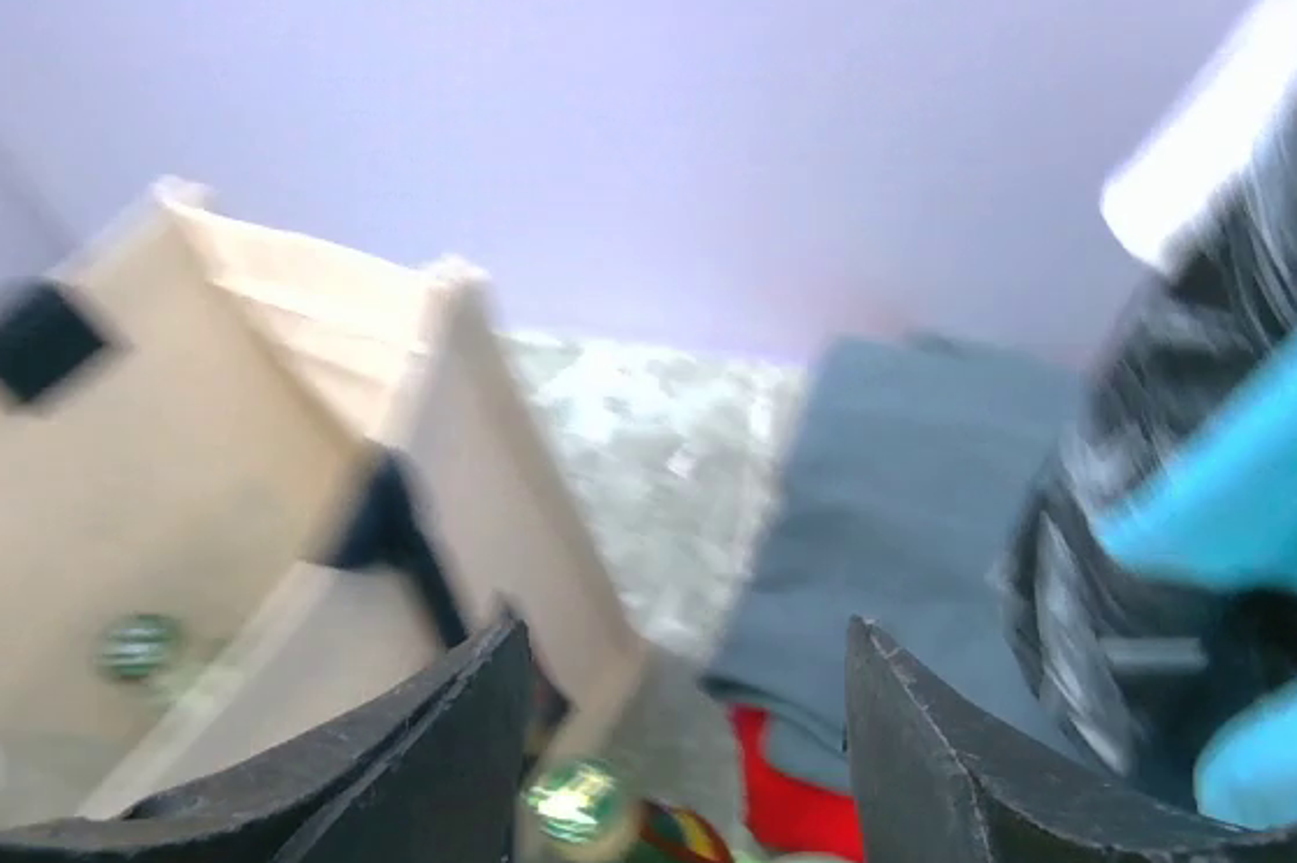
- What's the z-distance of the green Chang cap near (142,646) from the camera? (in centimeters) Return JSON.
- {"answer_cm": 32.2}
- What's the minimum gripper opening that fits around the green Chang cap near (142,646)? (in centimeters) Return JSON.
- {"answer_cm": 2.7}
